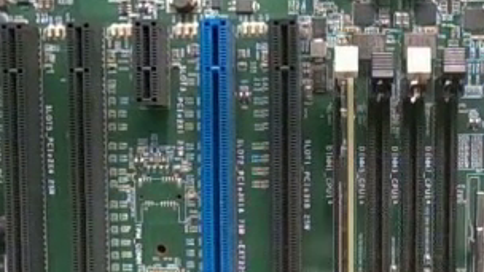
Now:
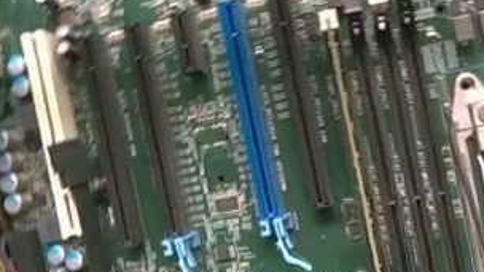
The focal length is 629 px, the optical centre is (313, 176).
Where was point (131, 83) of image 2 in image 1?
[64, 99]
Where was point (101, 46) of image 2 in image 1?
[33, 40]
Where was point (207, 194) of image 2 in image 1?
[139, 266]
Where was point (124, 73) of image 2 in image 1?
[58, 83]
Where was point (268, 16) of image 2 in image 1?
[266, 50]
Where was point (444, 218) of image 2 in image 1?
out of view
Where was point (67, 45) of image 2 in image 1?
out of view
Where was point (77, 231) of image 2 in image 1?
out of view
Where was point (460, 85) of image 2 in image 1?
out of view
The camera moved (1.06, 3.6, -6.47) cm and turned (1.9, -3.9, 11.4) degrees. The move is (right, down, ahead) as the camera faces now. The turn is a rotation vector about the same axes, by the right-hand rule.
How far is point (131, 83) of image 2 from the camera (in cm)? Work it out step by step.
Same point in image 1: (64, 99)
Lens distortion: small
Without the rotation = (64, 99) rotated by (-1.9, 3.9, -11.4) degrees = (105, 167)
Parallax in y = 167 − 83 = 84 px
Pixels from centre = 167 − 176 = -9 px
Depth = (focal length × move down − pixels from centre × move ahead) / parallax = (629 × 3.6 − (-9) × (-6.47)) / 84 = (2264.4 − 58.23) / 84 = 2206.17 / 84 = 26.3 cm
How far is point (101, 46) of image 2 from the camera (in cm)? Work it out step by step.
Same point in image 1: (33, 40)
Lens distortion: small
Without the rotation = (33, 40) rotated by (-1.9, 3.9, -11.4) degrees = (66, 117)
Parallax in y = 117 − 46 = 71 px
Pixels from centre = 117 − 176 = -59 px
Depth = (focal length × move down − pixels from centre × move ahead) / parallax = (629 × 3.6 − (-59) × (-6.47)) / 71 = (2264.4 − 381.73) / 71 = 1882.67 / 71 = 26.5 cm
